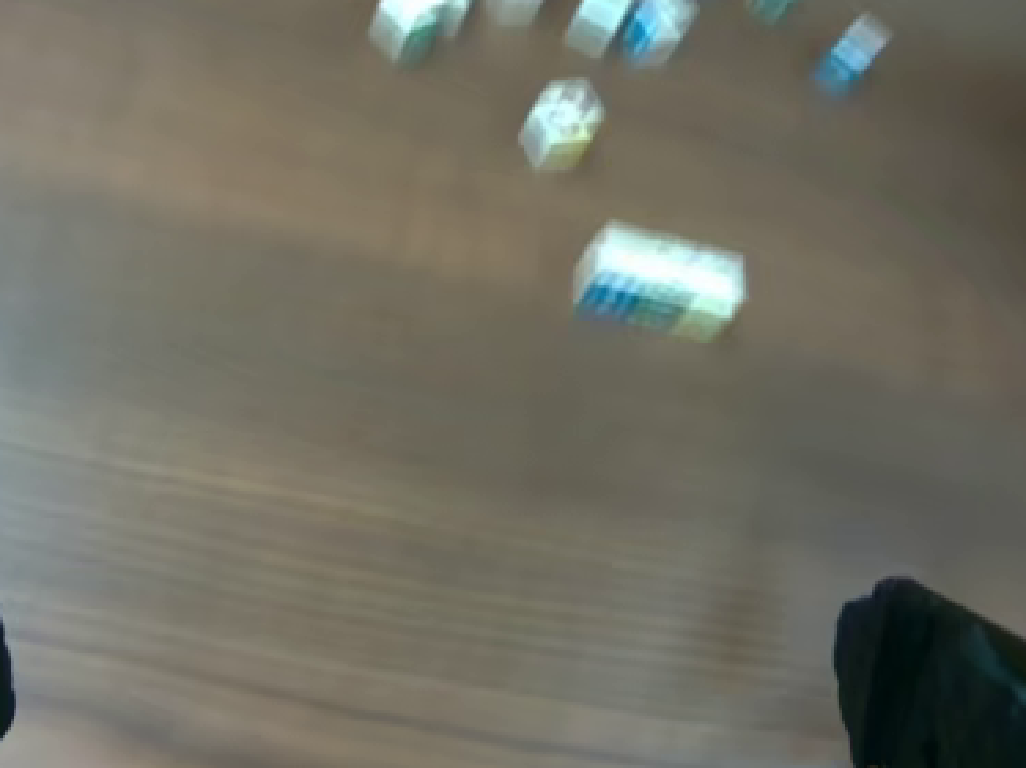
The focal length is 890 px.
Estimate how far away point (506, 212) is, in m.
0.530
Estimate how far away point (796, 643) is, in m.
0.447
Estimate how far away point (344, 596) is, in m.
0.391
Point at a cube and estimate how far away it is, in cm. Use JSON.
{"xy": [566, 113], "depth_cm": 54.5}
